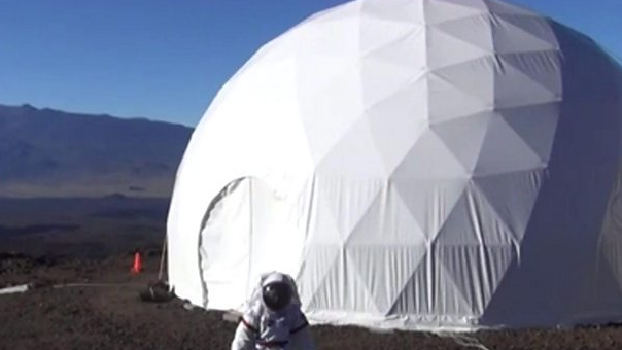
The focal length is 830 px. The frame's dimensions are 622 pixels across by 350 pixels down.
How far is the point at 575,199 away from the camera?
13641 mm

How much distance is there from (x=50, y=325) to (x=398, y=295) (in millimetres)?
6045

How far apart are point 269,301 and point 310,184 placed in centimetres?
551

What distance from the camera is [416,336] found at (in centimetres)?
1262

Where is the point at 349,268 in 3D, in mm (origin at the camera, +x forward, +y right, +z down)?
(13295, 611, 1495)

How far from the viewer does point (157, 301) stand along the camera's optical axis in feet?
52.7

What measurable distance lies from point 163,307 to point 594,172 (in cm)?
794

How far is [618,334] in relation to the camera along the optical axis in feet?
42.4

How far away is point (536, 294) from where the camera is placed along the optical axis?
43.5 ft

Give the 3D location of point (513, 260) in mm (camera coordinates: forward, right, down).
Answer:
(13096, 3132, 1340)

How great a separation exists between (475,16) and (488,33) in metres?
0.63

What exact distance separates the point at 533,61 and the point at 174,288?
8.14 metres

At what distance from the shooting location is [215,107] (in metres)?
17.3

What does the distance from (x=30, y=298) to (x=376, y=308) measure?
25.7 ft

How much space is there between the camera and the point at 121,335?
13110 mm

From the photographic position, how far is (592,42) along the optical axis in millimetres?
16933

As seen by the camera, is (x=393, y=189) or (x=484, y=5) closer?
(x=393, y=189)

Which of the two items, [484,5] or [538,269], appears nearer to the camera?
[538,269]

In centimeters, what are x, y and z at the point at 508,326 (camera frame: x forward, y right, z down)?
(1304, 305, 236)

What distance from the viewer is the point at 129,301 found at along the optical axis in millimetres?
16127
